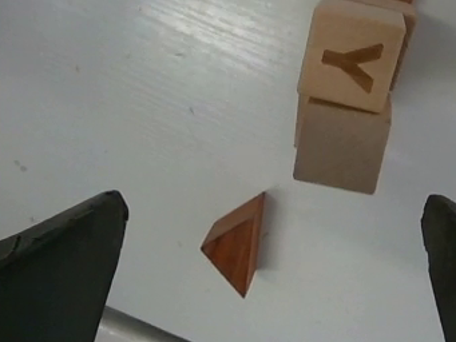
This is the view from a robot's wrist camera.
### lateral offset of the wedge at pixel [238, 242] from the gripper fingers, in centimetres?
left: 2.4 cm

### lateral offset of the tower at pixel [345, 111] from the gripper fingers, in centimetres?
right: 2.4 cm

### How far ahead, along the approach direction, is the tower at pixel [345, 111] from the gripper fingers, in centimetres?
about 4.2 cm

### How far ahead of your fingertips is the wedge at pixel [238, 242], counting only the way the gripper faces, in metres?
about 0.066 m

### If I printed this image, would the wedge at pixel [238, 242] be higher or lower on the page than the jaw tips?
lower

